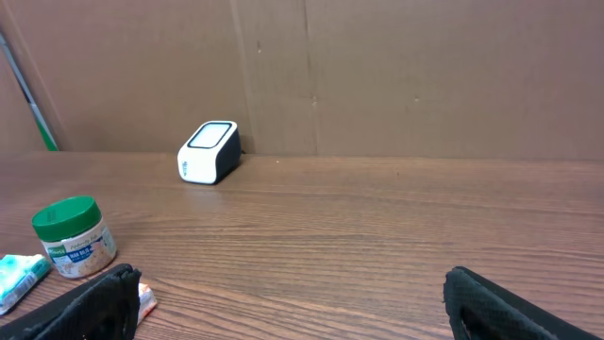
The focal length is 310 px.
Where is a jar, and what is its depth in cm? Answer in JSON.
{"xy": [70, 227], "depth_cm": 35.1}
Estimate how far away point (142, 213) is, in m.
0.508
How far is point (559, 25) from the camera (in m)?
0.447
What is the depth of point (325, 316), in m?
0.295
